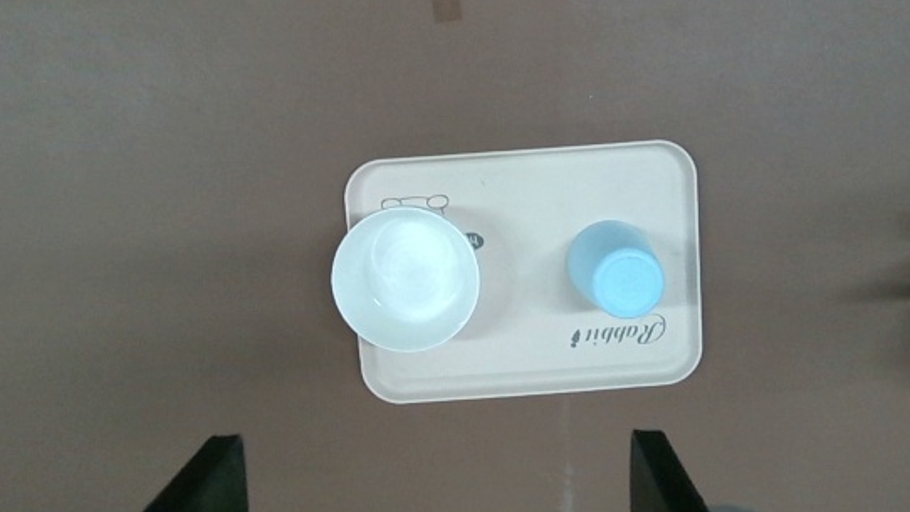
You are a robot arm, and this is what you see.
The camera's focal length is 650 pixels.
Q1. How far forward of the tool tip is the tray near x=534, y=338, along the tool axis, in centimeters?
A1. About 41.3 cm

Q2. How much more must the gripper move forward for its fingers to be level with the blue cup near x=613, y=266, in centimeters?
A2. About 30.9 cm

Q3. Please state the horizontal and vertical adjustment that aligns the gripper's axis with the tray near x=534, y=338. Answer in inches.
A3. Right by 2.2 in / down by 3.9 in

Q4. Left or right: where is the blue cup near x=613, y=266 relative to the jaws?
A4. Right

